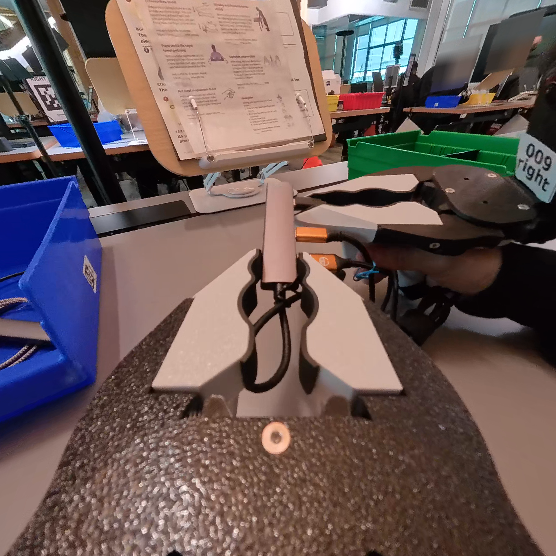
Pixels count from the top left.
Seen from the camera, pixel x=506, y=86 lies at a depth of 3185 millimeters.
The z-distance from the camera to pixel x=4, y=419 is 157 millimeters.
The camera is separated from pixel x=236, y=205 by 481 millimeters.
